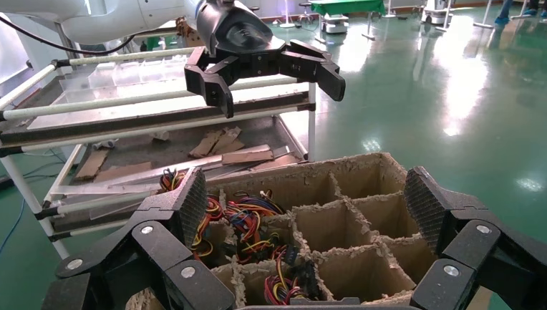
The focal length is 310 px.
Operator: Distance between pixel (x=102, y=5) and the metal rack at (x=156, y=127) please
Tell me briefly.
Robot: roughly 61.7 centimeters
Operator: Tell me the distance from the viewpoint to the metal rack at (x=156, y=127). Answer in a sentence.
Robot: I'd estimate 110.7 centimeters.
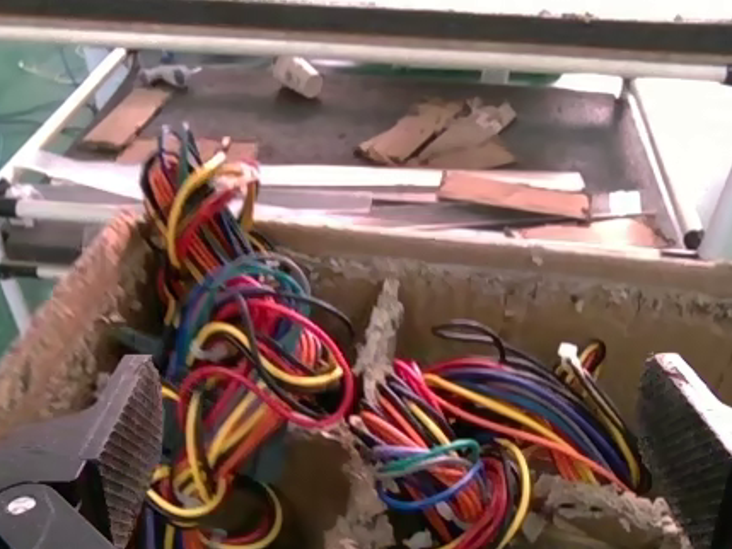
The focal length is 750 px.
Operator: Distance between the pipe-frame rack at (x=350, y=23) and pixel (x=72, y=147) please
Tell me briefly.
Robot: roughly 75.3 centimeters
Operator: Tell me the distance from the viewpoint to pixel (x=536, y=208). Answer in a sentence.
Robot: I'd estimate 121.8 centimeters.
